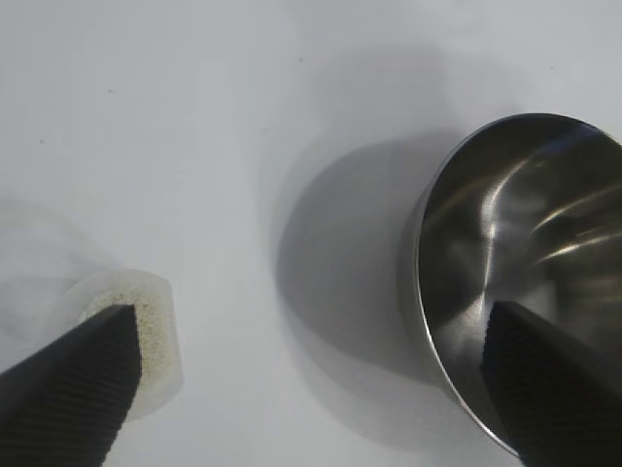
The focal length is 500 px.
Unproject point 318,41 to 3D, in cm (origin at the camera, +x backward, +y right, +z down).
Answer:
(-39.7, 0.1, -14.1)

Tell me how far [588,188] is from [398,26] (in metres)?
0.198

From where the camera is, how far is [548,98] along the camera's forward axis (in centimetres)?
45.3

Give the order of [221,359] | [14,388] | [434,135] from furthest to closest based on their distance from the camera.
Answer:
[434,135] > [221,359] > [14,388]

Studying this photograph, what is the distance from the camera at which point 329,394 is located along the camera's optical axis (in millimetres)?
340

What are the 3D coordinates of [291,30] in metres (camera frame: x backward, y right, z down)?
(-0.393, -0.020, -0.148)

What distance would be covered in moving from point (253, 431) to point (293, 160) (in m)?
0.187

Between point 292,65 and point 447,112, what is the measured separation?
5.25 inches

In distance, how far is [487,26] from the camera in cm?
45.3

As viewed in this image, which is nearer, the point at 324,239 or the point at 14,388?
the point at 14,388

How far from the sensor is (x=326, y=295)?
0.352 metres

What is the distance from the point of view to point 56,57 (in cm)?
33.8

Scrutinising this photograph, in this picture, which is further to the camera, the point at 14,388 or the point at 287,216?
the point at 287,216

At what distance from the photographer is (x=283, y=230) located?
35.5 cm

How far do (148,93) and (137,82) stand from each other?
11 mm

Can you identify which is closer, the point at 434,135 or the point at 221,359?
the point at 221,359

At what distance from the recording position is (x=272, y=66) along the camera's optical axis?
15.00 inches

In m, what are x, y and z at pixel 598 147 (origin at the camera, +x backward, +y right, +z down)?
(-0.323, 0.180, -0.047)

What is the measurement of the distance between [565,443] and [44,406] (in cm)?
9.0

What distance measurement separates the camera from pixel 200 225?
1.114ft

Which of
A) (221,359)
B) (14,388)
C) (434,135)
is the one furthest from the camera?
(434,135)

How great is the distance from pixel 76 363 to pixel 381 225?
0.298 meters

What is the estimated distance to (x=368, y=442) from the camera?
0.341 metres
